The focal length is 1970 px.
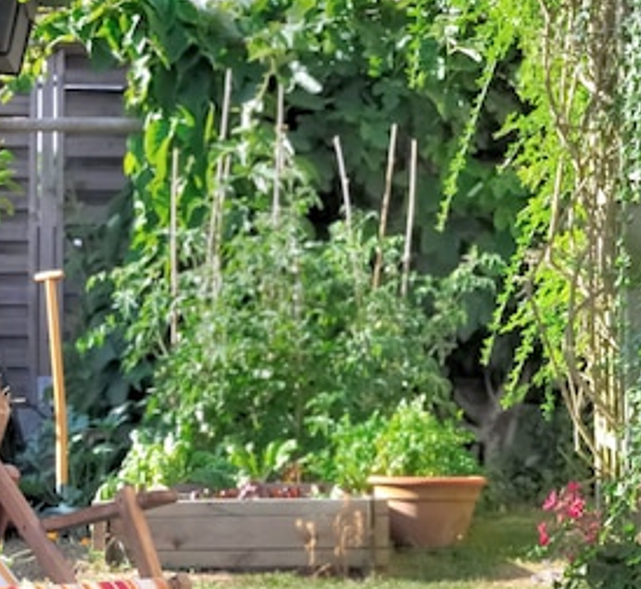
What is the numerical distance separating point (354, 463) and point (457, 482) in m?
0.35

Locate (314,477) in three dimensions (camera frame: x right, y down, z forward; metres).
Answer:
(-0.02, 0.64, 6.84)

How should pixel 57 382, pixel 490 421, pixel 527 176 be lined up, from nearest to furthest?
1. pixel 527 176
2. pixel 57 382
3. pixel 490 421

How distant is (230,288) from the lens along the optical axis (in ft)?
23.2

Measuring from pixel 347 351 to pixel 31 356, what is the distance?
1490mm

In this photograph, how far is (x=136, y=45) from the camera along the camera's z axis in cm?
774

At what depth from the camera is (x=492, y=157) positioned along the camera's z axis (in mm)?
7882

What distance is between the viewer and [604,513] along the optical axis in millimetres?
4236

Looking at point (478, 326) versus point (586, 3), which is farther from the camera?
point (478, 326)

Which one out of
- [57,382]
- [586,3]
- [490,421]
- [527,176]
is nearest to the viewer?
[586,3]

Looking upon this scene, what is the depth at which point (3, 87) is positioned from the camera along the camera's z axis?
294 inches

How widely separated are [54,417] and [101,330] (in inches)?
14.6

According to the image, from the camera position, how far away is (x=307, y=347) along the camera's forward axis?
7044 millimetres

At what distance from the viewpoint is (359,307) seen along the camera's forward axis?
7.15 m

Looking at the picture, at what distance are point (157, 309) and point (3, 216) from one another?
3.63ft

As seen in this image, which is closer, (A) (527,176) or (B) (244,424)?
(A) (527,176)

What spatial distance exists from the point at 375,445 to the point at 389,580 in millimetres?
624

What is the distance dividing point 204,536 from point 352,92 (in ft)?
7.15

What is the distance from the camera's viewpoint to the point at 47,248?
7.91 meters

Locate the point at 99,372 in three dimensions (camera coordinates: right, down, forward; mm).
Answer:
(-864, 306, 7671)

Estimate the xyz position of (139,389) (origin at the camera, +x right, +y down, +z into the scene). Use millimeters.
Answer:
(-706, 369, 7658)

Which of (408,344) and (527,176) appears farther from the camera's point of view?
(408,344)

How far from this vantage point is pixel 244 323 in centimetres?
699
